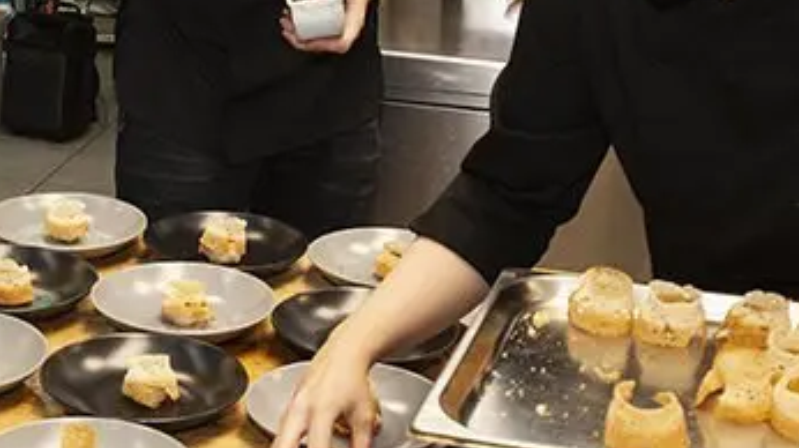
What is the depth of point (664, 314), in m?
1.562
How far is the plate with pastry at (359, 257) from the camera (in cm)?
208.6
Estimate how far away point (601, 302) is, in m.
1.601
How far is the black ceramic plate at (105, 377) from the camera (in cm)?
171.8
